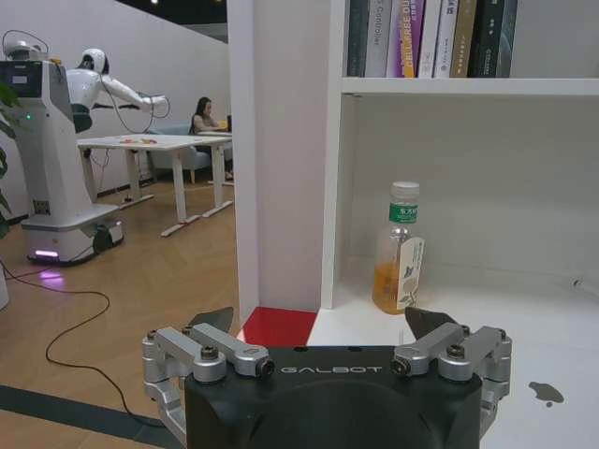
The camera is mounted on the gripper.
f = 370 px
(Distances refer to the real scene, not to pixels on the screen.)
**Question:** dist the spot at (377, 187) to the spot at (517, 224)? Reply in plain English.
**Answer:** Around 27.4 cm.

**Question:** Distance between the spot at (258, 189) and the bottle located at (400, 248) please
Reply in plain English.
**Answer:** My estimate is 38.2 cm.

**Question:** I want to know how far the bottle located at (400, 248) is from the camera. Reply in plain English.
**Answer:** That's 53.7 cm.

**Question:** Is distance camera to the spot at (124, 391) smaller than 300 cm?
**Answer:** yes

